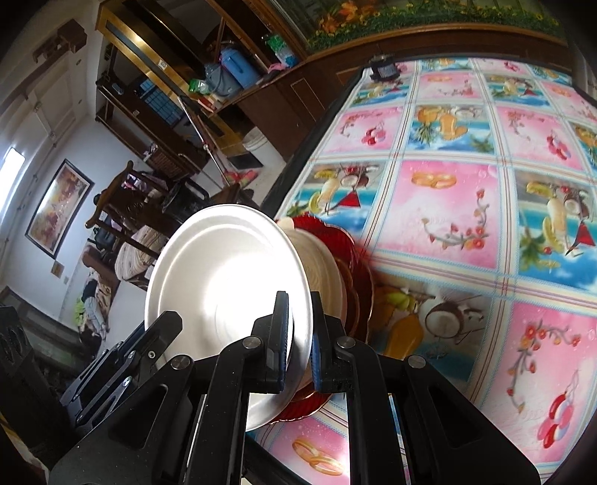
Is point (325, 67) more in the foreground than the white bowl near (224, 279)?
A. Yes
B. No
B
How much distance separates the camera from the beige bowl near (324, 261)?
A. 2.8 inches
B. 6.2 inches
B
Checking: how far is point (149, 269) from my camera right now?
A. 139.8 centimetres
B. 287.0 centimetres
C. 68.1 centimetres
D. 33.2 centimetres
A
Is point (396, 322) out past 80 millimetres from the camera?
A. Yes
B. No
A
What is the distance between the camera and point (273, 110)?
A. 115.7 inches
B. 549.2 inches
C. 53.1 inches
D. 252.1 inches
C
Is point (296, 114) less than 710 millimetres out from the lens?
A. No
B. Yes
A
